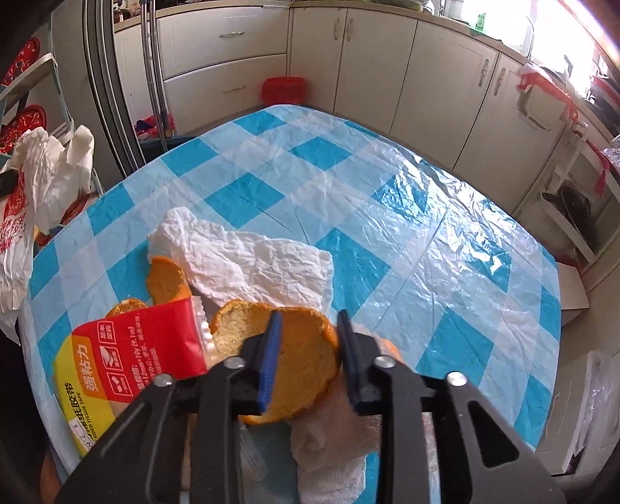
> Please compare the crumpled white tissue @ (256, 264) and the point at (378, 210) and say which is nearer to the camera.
the crumpled white tissue @ (256, 264)
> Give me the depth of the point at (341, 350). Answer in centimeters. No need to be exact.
10 cm
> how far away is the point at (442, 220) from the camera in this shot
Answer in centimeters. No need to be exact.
21 cm
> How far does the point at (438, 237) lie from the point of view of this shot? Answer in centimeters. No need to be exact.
20 cm
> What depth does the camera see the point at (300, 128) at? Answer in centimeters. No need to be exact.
29 cm
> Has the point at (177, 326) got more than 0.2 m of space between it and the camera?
no
